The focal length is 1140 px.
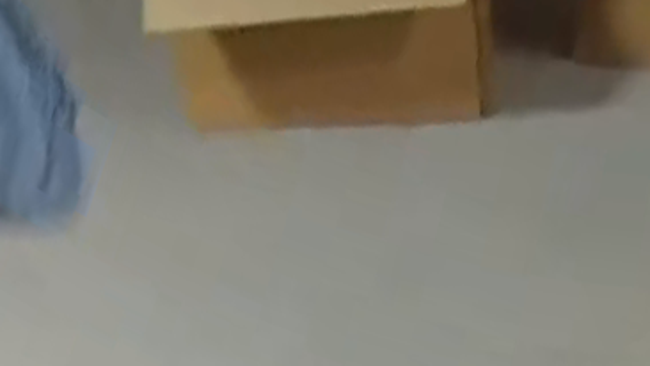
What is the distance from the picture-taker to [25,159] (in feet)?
1.826

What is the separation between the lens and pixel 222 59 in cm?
204.9

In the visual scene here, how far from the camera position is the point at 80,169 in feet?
1.892

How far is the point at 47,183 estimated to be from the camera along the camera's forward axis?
0.567m

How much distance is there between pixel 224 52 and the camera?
6.690 feet
